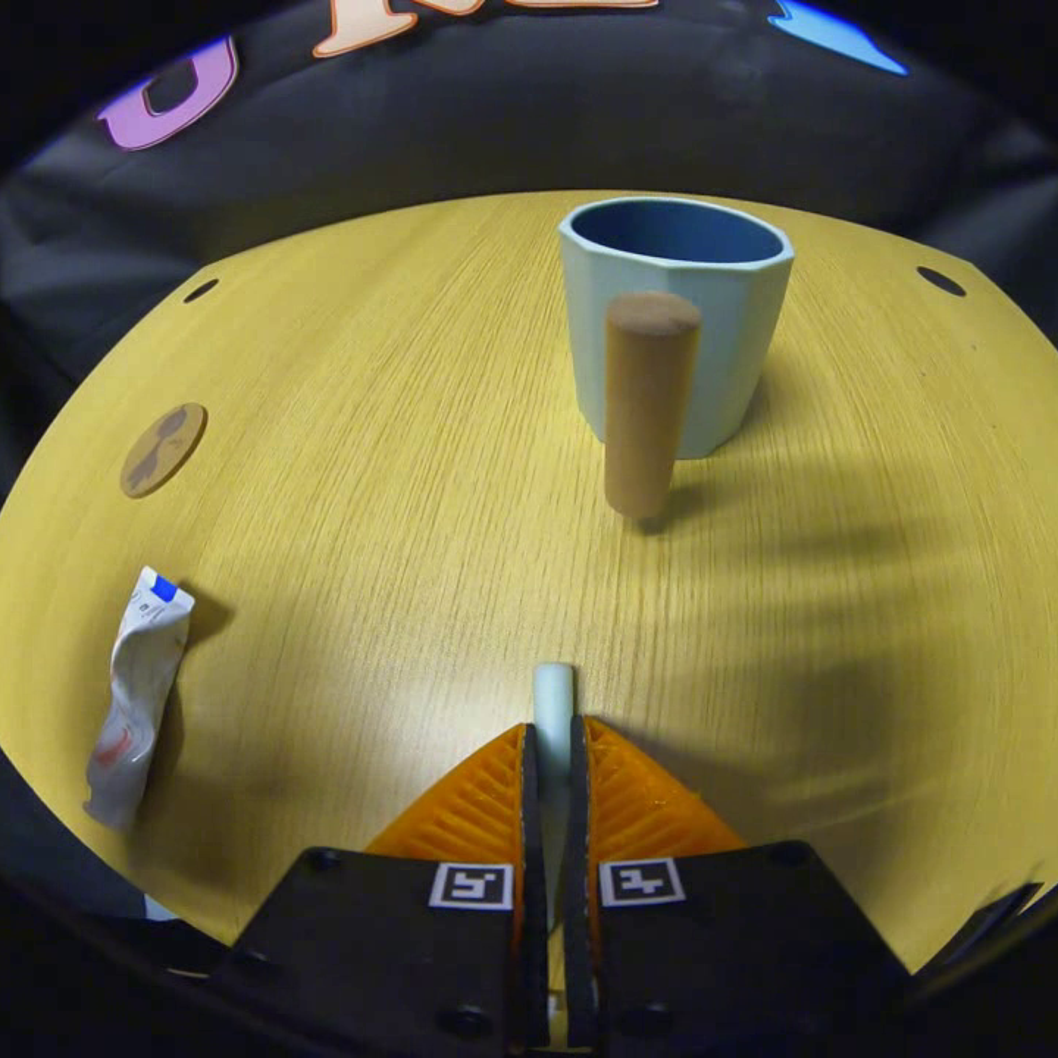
Would you mind estimating how wide the wooden handle is?
[A] 1 centimetre
[B] 2 centimetres
B
How far apart, point to point, are the wooden handle at [651, 321] and the pale blue cup at [685, 247]?
[A] 31 centimetres
[B] 6 centimetres
[C] 10 centimetres
[D] 18 centimetres
C
The wooden handle is how far from the camera?
[A] 17 centimetres
[B] 9 centimetres
B
